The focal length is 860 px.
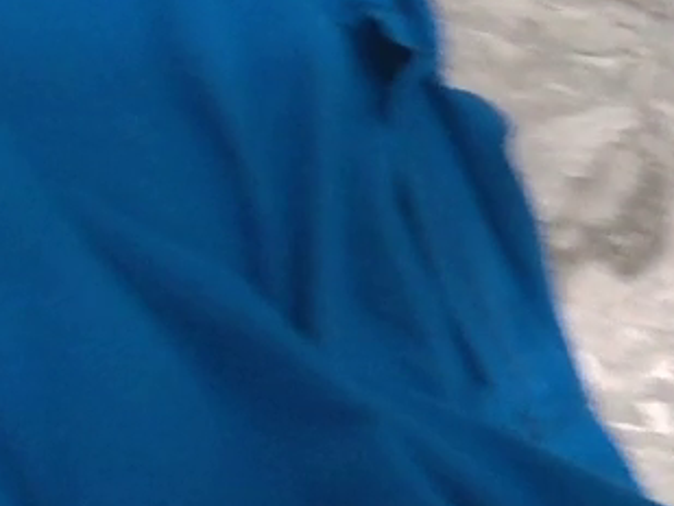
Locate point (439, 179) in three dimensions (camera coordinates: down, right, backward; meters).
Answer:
(-0.032, 0.045, -0.376)

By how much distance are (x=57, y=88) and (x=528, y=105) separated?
10.48 inches

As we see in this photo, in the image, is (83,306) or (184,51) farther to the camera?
(184,51)

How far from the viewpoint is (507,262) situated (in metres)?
0.383

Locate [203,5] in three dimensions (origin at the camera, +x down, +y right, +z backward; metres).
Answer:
(-0.087, -0.046, -0.320)

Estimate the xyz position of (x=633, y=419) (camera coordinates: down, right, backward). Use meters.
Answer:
(0.092, 0.165, -0.456)

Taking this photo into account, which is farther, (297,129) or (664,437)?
(664,437)

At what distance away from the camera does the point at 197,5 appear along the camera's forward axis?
31.8 centimetres

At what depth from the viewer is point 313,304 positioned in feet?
0.986

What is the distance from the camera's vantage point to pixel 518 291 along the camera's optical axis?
38.2 centimetres

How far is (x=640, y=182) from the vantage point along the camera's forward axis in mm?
523

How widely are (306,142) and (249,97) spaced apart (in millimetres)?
25

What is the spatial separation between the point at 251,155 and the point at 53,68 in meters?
0.067

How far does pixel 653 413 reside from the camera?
47.0 centimetres

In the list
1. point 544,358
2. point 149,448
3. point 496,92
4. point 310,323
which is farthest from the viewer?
point 496,92

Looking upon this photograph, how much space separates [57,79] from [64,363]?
101 mm

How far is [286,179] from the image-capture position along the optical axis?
312mm

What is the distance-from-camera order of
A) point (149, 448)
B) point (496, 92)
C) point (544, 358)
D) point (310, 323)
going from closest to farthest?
point (149, 448) < point (310, 323) < point (544, 358) < point (496, 92)

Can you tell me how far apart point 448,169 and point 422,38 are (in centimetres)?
6.0

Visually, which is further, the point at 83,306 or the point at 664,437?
the point at 664,437

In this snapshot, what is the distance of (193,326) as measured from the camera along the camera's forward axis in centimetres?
25.7

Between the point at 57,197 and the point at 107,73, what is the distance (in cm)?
6.0

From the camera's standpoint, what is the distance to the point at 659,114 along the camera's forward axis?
0.561 meters
